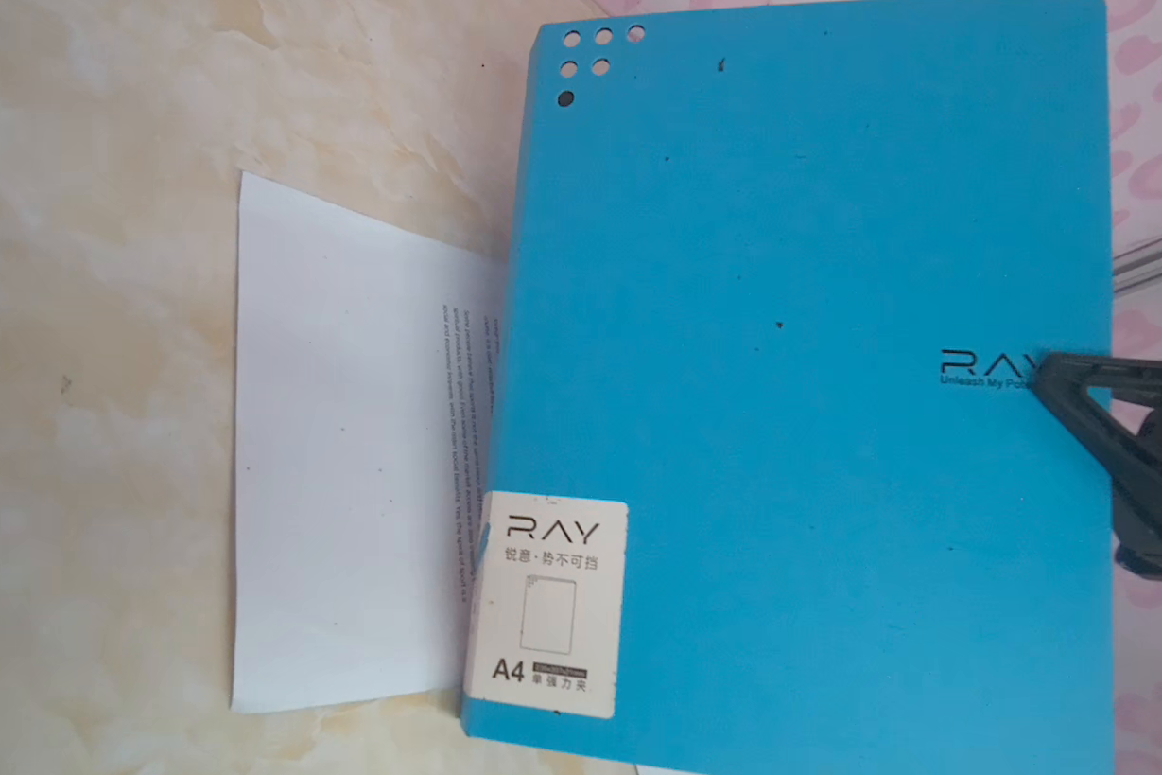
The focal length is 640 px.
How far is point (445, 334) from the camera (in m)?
0.322
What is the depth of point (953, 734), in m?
0.231
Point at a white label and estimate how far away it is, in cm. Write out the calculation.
Location: (555, 548)
Edge pixels: (476, 597), (620, 611)
Apparent span = sqrt((620 - 476)**2 + (611 - 597)**2) = 145 px
Actual span ~ 6.0 cm
Depth = focal length * actual span / apparent span = 640 * 6.0 / 145 = 26.5 cm
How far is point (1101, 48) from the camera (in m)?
0.255
